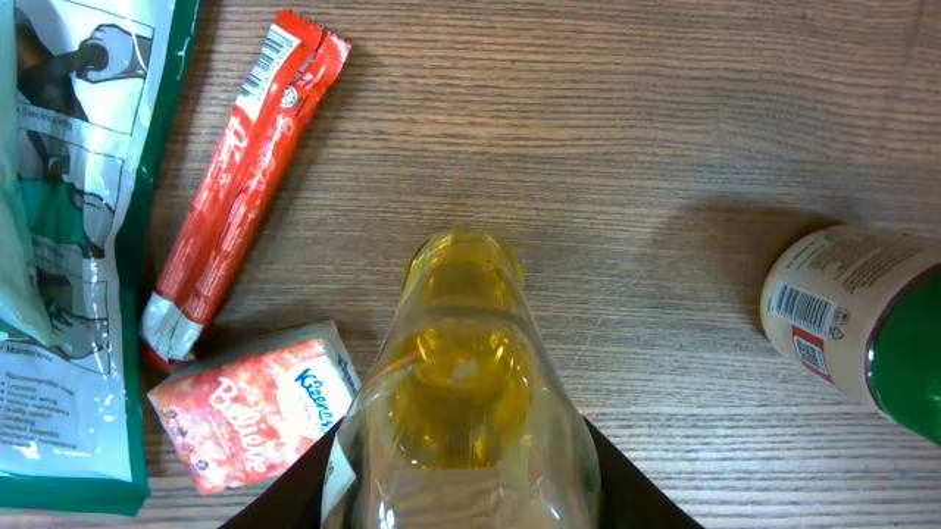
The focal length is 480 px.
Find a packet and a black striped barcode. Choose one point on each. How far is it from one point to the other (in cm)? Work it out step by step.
Packet: at (302, 58), depth ~ 17.2 cm
Black striped barcode: at (802, 307), depth ~ 18.8 cm
Offset in the image plane ~ 21.4 cm
Depth offset = 18.8 - 17.2 = 1.6 cm
Distance = sqrt(offset in the image plane**2 + depth offset**2) = sqrt(21.4**2 + 1.6**2) = 21.5 cm
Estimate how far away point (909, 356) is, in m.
0.148
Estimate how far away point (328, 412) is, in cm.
19.2
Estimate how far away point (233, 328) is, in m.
0.207
